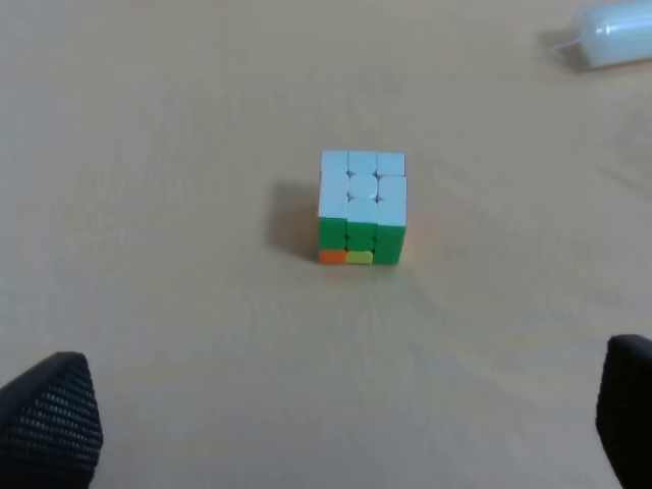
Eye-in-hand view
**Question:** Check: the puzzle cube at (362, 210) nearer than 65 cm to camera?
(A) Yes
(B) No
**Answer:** A

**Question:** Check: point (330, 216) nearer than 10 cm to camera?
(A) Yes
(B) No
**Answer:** B

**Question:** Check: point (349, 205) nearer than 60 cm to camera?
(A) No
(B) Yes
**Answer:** B

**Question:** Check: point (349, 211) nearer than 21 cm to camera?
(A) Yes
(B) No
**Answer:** B

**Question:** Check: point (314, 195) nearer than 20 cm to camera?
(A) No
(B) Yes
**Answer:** A

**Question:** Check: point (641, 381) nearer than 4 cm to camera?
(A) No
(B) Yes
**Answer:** A

